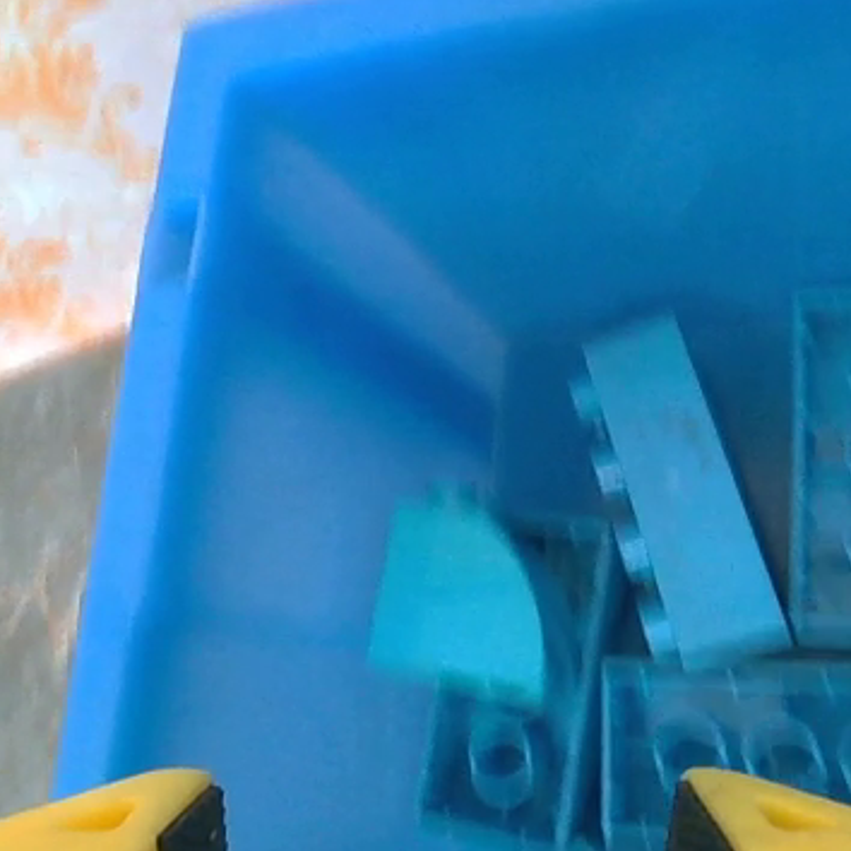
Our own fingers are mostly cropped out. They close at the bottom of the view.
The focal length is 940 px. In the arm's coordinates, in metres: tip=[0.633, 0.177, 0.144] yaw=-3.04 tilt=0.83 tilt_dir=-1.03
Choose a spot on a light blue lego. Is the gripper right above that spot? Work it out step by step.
Light blue lego: at (691, 556)
Going straight down, the gripper lands at: (653, 772)
Offset right in the picture ≈ 0.011 m
Offset up in the picture ≈ 0.038 m
Picture right, in the arm's axes = (cos(yaw), sin(yaw)) = (cos(-3.04), sin(-3.04)) = (-0.995, -0.101)
Picture up, in the arm's axes = (-sin(yaw), cos(yaw)) = (0.101, -0.995)
Move = offset right × picture right + offset up × picture up = 0.011 × (-0.995, -0.101) + 0.038 × (0.101, -0.995) = (-0.007, -0.039) m
New position = tip + move = (0.633, 0.177) + (-0.007, -0.039) = (0.626, 0.138) m
Distance to move = √((-0.007)² + (-0.039)²) = 0.040 m
Lined up (within 0.02 m)? 0.040 ≥ 0.02, so no
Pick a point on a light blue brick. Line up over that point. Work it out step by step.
Light blue brick: at (510, 772)
Going straight down, the gripper lands at: (653, 772)
Offset right in the picture ≈ -0.028 m
Offset up in the picture ≈ 0.000 m
Picture right, in the arm's axes = (cos(yaw), sin(yaw)) = (cos(-3.04), sin(-3.04)) = (-0.995, -0.101)
Picture up, in the arm's axes = (-sin(yaw), cos(yaw)) = (0.101, -0.995)
Move = offset right × picture right + offset up × picture up = -0.028 × (-0.995, -0.101) + 0.000 × (0.101, -0.995) = (0.028, 0.003) m
New position = tip + move = (0.633, 0.177) + (0.028, 0.003) = (0.661, 0.180) m
Distance to move = √(0.028² + 0.003²) = 0.028 m
Lined up to begin with (within 0.02 m)? 0.028 ≥ 0.02, so no
